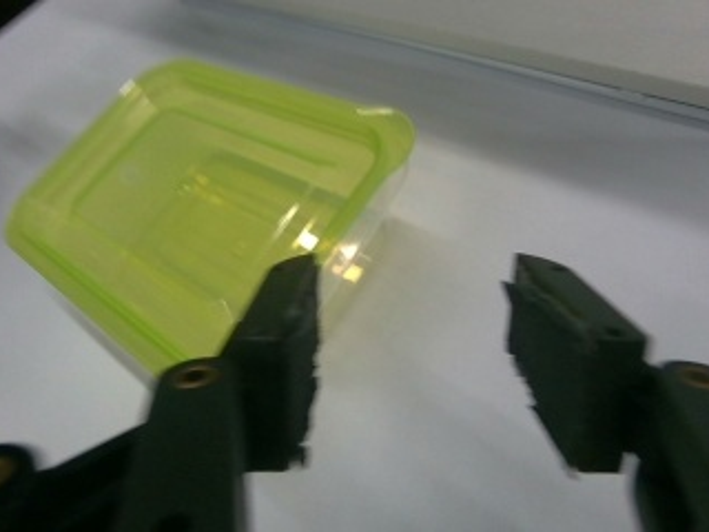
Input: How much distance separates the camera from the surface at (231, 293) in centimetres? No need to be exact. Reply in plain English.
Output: Roughly 20 centimetres.
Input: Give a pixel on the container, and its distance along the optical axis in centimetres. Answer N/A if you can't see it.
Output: (202, 200), 22 centimetres
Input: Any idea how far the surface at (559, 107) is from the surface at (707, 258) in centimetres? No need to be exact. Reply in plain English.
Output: Looks like 9 centimetres.
